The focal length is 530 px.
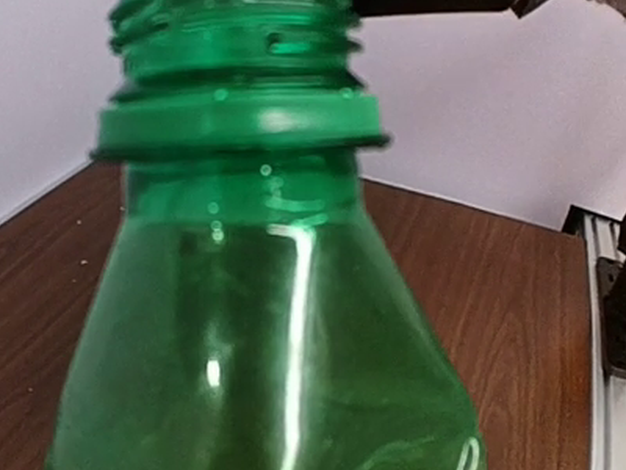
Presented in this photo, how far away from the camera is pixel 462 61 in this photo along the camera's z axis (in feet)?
2.16

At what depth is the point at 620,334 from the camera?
1.580ft

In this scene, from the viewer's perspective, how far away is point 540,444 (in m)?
0.39

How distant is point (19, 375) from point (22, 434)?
0.217ft

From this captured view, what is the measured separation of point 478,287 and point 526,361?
0.363 feet

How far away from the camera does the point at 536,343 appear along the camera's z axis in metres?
0.48

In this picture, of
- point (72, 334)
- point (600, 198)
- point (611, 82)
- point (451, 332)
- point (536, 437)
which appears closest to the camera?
point (536, 437)

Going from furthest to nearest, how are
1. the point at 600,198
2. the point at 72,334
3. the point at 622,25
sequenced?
the point at 600,198
the point at 622,25
the point at 72,334

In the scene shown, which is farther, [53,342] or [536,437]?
[53,342]

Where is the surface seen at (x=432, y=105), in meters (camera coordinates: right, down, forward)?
(0.167, -0.179, 0.703)

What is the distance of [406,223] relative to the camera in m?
0.65

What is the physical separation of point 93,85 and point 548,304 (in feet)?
2.29

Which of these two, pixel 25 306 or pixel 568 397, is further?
pixel 25 306

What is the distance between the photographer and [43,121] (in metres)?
0.66

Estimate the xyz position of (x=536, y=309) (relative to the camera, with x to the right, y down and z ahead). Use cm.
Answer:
(24.0, 7.8, 52.8)

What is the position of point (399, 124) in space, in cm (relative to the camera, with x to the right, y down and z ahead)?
(12.5, -15.8, 73.7)

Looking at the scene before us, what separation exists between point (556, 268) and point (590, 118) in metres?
0.21

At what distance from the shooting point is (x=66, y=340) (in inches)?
17.58

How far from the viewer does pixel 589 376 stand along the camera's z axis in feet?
1.47

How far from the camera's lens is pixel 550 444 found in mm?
385

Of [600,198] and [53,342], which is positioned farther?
[600,198]

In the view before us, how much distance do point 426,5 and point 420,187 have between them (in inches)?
25.50

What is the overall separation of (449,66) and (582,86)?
181 millimetres
